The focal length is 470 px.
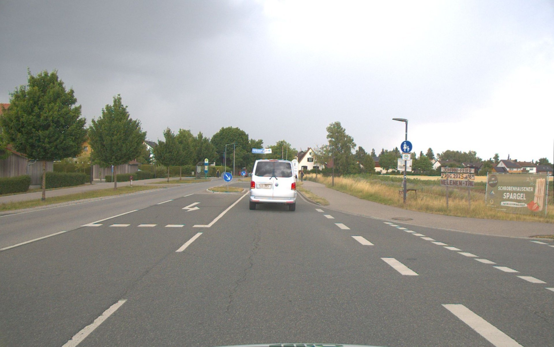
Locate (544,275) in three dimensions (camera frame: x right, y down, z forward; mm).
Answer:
(4105, 1564, 7285)

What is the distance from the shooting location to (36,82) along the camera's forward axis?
2677 centimetres

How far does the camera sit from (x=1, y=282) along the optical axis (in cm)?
629

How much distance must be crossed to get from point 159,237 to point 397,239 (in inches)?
217

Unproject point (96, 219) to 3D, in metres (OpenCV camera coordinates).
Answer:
(-5.77, 1.43, 14.50)

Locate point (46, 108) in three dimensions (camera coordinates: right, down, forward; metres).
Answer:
(-12.95, -3.25, 25.66)

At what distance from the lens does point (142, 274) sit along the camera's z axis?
22.4 feet

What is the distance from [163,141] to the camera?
2251 inches

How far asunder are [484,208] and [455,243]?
363 inches

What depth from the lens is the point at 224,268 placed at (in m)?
7.37

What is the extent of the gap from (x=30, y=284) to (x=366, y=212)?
14.5m

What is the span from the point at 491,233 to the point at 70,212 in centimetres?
1399

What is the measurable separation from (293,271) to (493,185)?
19.0 metres

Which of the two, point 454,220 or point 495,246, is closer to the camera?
point 495,246

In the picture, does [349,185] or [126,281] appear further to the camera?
[349,185]

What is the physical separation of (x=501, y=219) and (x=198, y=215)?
10.9 meters

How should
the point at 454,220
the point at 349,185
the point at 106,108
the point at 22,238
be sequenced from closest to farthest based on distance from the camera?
the point at 22,238, the point at 454,220, the point at 106,108, the point at 349,185

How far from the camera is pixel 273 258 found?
819cm

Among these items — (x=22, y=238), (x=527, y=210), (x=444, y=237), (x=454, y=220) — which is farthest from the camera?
(x=527, y=210)

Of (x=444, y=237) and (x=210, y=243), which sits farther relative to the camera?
(x=444, y=237)

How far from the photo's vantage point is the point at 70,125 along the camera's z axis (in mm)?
26731

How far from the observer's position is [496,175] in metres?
23.0

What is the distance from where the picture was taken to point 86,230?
1176 cm
